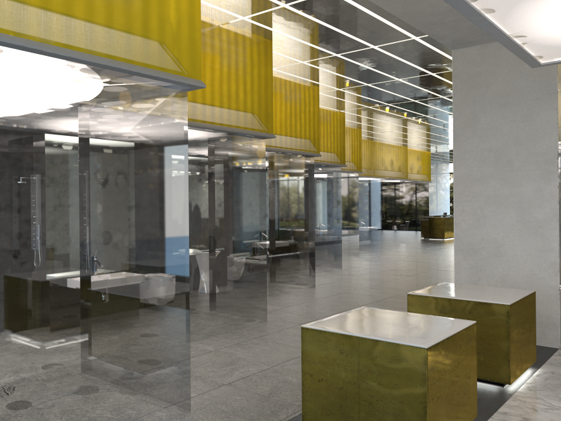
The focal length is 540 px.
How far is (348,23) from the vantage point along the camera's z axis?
10.9 metres

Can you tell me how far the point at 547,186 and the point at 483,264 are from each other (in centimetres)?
170

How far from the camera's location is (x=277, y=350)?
30.9ft

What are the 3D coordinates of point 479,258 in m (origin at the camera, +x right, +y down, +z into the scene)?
(3.53, 0.88, 11.16)

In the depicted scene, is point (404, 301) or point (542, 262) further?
point (404, 301)

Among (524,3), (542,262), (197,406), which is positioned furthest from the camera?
(542,262)

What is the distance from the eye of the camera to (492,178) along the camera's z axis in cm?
1102

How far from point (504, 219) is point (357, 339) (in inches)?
242

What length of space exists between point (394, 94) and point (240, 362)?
12.3m

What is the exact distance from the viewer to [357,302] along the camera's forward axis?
14.4m

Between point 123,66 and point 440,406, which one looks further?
point 440,406

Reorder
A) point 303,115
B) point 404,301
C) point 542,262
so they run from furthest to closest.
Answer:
point 303,115 > point 404,301 > point 542,262

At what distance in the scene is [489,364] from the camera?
8080mm

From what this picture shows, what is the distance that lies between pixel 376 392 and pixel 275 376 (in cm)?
258

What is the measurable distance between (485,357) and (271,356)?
2.97m

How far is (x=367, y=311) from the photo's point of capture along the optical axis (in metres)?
7.04

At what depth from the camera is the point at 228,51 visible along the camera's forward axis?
1038 centimetres

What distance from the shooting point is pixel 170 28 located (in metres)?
5.95

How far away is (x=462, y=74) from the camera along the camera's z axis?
36.9 feet

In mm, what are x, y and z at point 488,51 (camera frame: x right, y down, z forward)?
(3653, -2890, 11017)

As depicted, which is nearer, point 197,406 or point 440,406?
point 440,406

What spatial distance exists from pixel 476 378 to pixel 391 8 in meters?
5.27

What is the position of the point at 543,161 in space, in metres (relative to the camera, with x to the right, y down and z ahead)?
(4.35, -0.84, 10.61)
